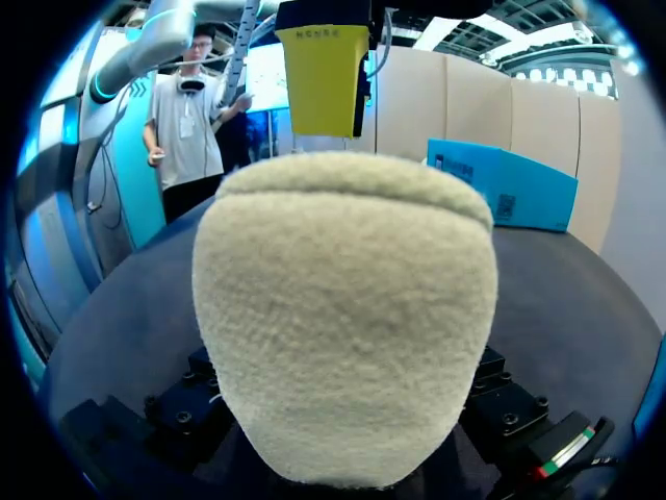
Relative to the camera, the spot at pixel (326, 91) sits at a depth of 0.4 feet.
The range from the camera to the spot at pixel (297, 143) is 6.0 feet.
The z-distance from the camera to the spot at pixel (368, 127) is 5.6 feet.
